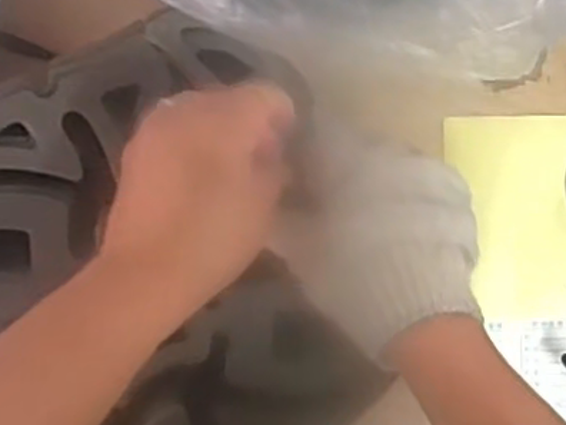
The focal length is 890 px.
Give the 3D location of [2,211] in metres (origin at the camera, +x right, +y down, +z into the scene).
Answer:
(-0.141, 0.000, 0.495)

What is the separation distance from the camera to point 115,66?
49.4cm

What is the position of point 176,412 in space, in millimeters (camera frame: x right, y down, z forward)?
(-56, 110, 500)

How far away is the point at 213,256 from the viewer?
0.416 metres

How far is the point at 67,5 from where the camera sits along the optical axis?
0.617 m

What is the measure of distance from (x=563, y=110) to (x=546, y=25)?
0.194 m

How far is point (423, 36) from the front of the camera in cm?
42.6

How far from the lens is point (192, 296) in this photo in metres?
0.413

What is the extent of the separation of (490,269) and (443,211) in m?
0.185

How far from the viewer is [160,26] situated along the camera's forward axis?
48.4cm

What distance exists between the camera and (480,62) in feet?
1.426

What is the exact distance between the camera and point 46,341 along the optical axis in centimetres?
38.1

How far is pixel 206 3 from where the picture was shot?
44.5cm

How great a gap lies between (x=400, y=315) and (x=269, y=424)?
13.5 centimetres

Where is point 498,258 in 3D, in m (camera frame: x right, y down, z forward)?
(0.153, 0.032, 0.616)

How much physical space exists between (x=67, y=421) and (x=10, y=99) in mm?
185
